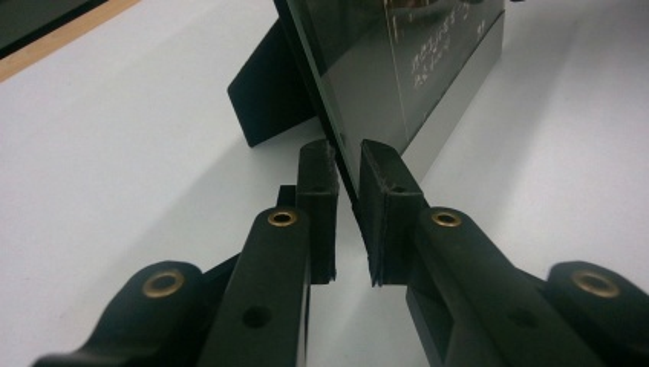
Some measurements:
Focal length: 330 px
> Find the real distance, not the image one, between point (x=103, y=61) and point (x=531, y=190). In metres, please. Answer in JSON.
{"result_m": 0.320}
> Find the real distance, not the image one, between point (x=571, y=236) and point (x=551, y=256). In metres, please. Answer in JSON.
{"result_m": 0.014}
> Find the real distance, not the image one, between point (x=236, y=69) and point (x=60, y=199). In metres, please. Answer in JSON.
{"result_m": 0.137}
> If I'm looking through this camera, how far away is point (x=571, y=236) (metres)? Answer in JSON.
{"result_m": 0.139}
> At what distance from the camera does point (x=103, y=61) appear (metres)? Answer in JSON.
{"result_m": 0.271}
> What's the distance from my viewpoint to point (x=516, y=225) (metres)? Answer in JSON.
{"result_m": 0.145}
> Which is the more distant of point (x=60, y=199) and point (x=531, y=190)? Answer in JSON.
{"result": "point (x=60, y=199)"}
> Quick one: depth of point (x=236, y=69) (metres)? Answer in JSON.
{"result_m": 0.242}
